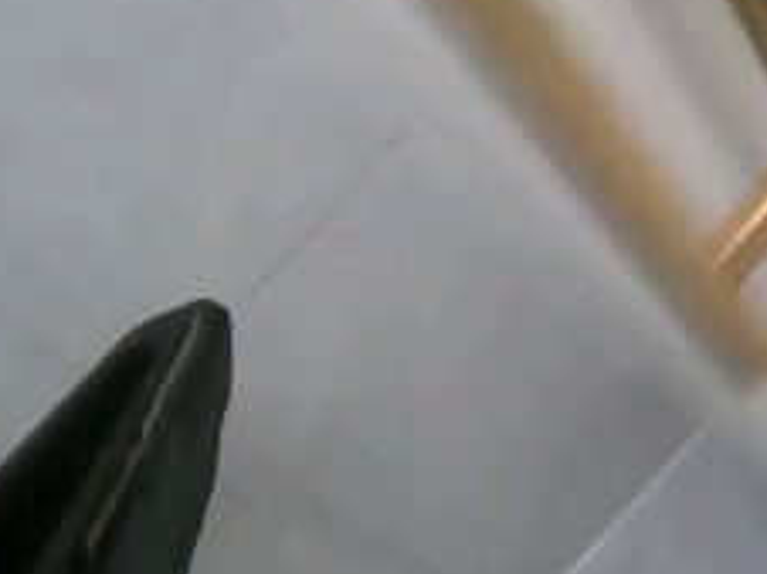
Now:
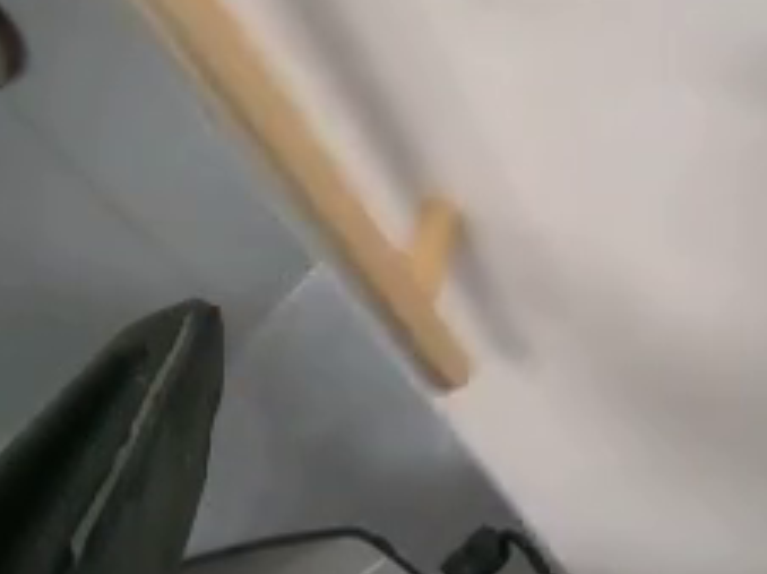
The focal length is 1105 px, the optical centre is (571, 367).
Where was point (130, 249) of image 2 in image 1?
[391, 569]
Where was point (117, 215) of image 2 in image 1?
[373, 541]
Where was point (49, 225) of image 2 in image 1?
[300, 563]
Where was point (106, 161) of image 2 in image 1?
[358, 490]
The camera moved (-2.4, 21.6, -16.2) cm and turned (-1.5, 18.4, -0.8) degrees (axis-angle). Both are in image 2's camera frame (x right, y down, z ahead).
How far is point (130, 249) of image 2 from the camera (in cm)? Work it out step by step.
In image 1: (391, 569)
Lens distortion: small
With the camera's turn undone = (391, 569) rotated by (1.5, -18.4, 0.8) degrees = (-9, 555)
Disparity in y = 555 - 249 = 306 px
Pixels from centre = 555 - 367 = 188 px
Depth = (focal length · move down - pixels from centre · move ahead) / disparity = (1105 · 21.6 - 188 · (-16.2)) / 306 = (23868 - (-3045.6)) / 306 = 26913.6 / 306 = 88.0 cm
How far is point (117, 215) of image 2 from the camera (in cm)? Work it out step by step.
In image 1: (373, 541)
Lens distortion: small
With the camera's turn undone = (373, 541) rotated by (1.5, -18.4, 0.8) degrees = (-31, 525)
Disparity in y = 525 - 215 = 310 px
Pixels from centre = 525 - 367 = 158 px
Depth = (focal length · move down - pixels from centre · move ahead) / disparity = (1105 · 21.6 - 158 · (-16.2)) / 310 = (23868 - (-2559.6)) / 310 = 26427.6 / 310 = 85.3 cm
